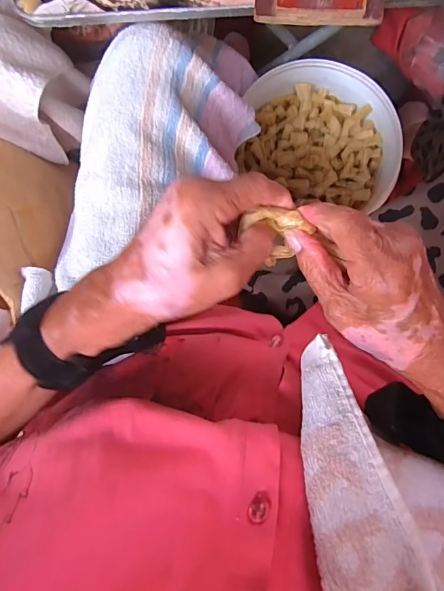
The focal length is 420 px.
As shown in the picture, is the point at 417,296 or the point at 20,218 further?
the point at 20,218

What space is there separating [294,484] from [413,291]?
4.81 inches

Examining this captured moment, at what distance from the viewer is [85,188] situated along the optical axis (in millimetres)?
413

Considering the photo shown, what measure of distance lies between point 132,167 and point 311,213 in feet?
0.755

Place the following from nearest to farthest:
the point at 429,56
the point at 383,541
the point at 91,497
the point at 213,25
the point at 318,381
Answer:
1. the point at 383,541
2. the point at 91,497
3. the point at 318,381
4. the point at 429,56
5. the point at 213,25

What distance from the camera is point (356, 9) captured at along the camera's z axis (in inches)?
13.34

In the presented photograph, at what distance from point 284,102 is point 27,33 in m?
0.394

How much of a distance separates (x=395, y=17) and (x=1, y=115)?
2.514 ft

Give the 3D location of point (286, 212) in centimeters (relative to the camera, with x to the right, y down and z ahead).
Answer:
(4.0, -5.2, 25.0)

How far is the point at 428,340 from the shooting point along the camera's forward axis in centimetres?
23.4

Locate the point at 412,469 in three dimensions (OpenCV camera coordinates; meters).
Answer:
(0.112, 0.099, 0.255)

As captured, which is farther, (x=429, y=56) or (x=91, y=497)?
(x=429, y=56)

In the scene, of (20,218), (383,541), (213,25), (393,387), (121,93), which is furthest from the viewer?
(213,25)

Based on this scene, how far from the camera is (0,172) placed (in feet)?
1.580

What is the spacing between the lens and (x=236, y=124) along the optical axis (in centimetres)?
50.2

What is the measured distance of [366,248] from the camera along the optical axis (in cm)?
21.1

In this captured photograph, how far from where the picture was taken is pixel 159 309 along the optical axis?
0.237m

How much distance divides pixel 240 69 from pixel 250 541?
24.72 inches

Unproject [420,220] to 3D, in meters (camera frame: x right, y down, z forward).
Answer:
(0.199, -0.077, 0.405)

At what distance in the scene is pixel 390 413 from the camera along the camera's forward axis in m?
0.289

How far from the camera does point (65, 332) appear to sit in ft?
0.810

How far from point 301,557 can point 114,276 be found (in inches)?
6.84

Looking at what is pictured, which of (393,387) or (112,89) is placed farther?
(112,89)
